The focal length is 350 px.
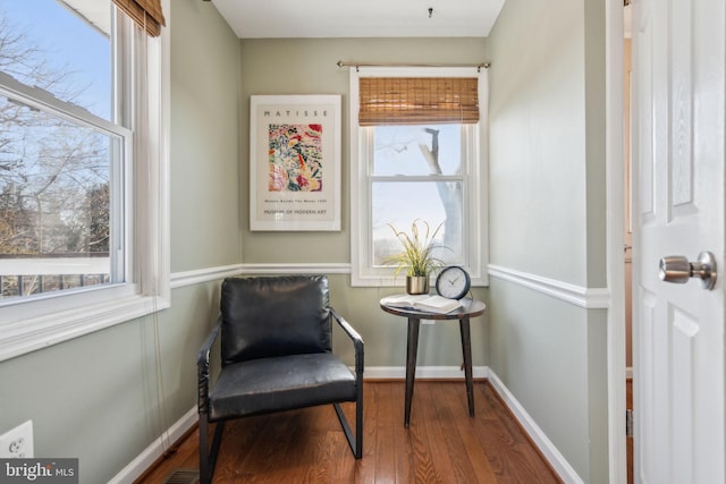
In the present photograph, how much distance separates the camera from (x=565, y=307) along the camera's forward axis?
58.6 inches

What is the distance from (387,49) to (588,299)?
213 centimetres

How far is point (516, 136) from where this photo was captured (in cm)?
200

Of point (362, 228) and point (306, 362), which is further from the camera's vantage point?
point (362, 228)

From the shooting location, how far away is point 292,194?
2.53 m

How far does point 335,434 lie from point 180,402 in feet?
2.71

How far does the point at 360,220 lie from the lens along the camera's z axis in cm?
255

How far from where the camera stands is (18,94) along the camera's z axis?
108 centimetres

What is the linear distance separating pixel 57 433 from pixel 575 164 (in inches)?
82.0

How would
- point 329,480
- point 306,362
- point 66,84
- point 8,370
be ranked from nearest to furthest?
1. point 8,370
2. point 66,84
3. point 329,480
4. point 306,362

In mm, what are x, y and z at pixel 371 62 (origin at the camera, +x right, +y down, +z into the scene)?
(61, -1285, 2510)

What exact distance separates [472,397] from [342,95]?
7.15 ft

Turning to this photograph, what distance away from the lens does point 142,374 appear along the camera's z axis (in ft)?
5.05

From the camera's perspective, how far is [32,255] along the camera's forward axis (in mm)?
1165

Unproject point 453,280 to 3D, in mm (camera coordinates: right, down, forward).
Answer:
(571, 244, 2215)

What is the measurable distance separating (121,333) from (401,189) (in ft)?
6.16

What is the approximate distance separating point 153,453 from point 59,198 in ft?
3.88

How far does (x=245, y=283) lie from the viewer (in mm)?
2078

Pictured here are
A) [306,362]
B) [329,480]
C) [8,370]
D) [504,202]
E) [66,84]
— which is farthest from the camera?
[504,202]

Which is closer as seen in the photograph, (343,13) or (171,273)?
(171,273)

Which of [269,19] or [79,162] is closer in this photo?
[79,162]

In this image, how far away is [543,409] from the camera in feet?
5.51

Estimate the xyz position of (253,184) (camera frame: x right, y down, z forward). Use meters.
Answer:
(-0.79, -0.42, 2.53)
